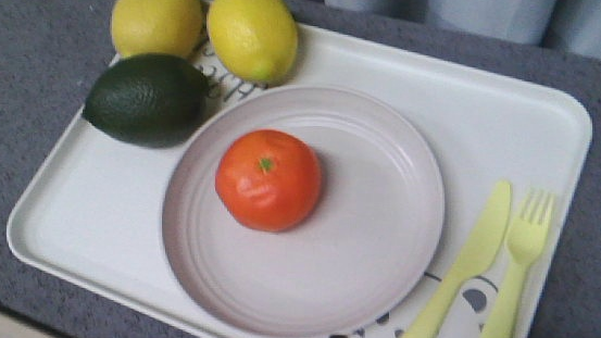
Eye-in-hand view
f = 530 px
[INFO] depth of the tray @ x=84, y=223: 40.8 centimetres
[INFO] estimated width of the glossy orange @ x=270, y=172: 6.8 centimetres
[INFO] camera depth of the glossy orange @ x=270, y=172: 34.1 centimetres
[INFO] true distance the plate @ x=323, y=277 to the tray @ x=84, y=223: 18.8 centimetres
